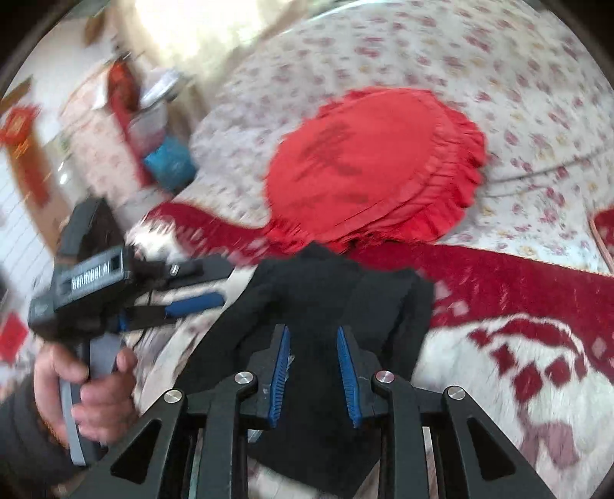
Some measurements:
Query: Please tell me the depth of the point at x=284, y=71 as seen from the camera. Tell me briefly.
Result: Close to 18.3 inches.
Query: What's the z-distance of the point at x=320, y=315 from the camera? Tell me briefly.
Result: 6.6 inches from the camera.
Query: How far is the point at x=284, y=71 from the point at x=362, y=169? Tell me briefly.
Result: About 17.6 inches apart.
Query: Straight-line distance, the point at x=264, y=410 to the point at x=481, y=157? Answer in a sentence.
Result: They're about 15.3 inches apart.
